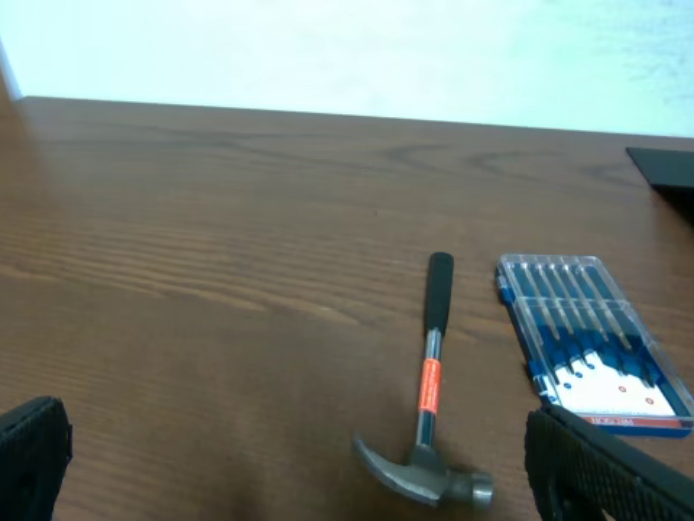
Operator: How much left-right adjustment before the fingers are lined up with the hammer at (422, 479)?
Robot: Right: 5.6 cm.
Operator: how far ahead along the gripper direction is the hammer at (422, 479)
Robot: 7.6 cm.
